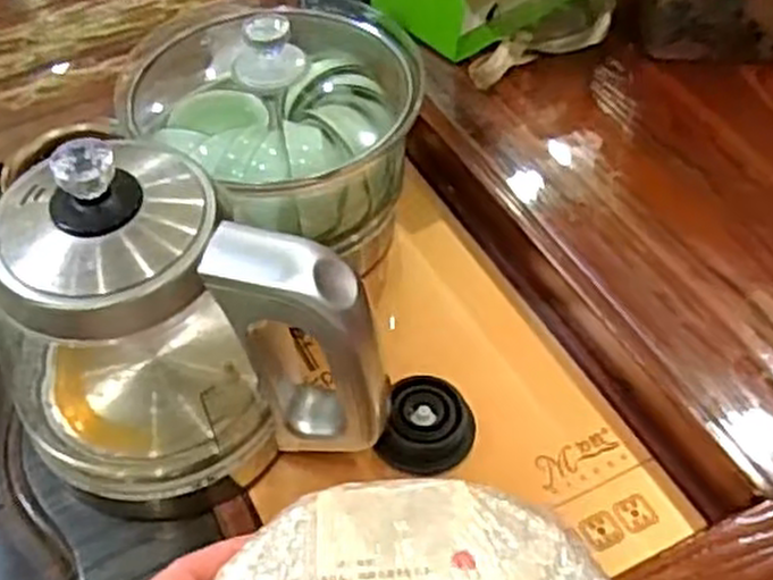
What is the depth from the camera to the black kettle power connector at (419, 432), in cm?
45.7
